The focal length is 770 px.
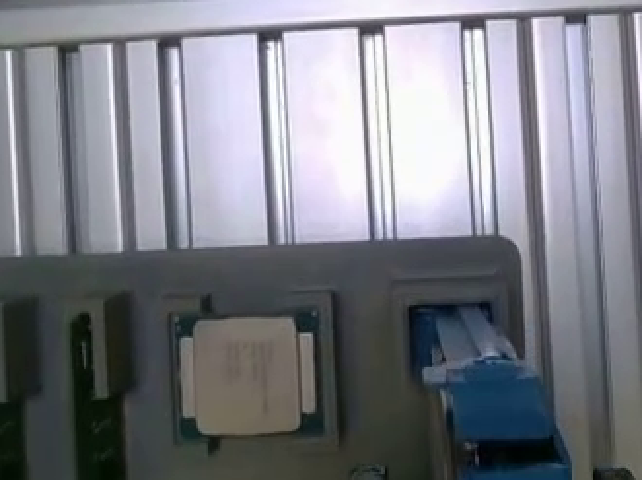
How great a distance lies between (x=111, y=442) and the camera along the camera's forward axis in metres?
0.295

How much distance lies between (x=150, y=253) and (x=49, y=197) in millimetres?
49

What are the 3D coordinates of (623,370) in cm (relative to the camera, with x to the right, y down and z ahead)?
(11.6, 5.0, 28.3)

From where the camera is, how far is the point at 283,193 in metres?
0.301

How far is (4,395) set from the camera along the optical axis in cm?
28.4

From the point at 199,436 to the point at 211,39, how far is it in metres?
0.149

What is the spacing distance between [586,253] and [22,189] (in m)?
0.220

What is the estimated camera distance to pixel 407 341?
0.283 meters

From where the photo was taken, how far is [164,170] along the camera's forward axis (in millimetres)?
306

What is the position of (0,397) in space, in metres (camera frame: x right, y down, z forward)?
(-0.109, 0.054, 0.284)

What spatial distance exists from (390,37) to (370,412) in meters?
0.143

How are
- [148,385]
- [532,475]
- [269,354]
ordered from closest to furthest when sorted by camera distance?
1. [532,475]
2. [269,354]
3. [148,385]

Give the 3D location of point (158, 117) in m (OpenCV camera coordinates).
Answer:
(-0.062, -0.048, 0.305)

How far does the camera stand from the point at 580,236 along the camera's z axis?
0.285m

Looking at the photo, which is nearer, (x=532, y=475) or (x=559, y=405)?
(x=532, y=475)

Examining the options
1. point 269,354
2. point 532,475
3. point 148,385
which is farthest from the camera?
point 148,385

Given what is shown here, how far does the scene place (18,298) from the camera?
11.93 inches

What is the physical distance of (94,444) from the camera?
285 mm

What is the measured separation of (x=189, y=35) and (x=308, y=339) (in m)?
0.126

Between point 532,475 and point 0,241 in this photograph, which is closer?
point 532,475

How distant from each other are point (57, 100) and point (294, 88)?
92 mm

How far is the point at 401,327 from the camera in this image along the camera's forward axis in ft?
0.926

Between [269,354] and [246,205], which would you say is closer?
[269,354]
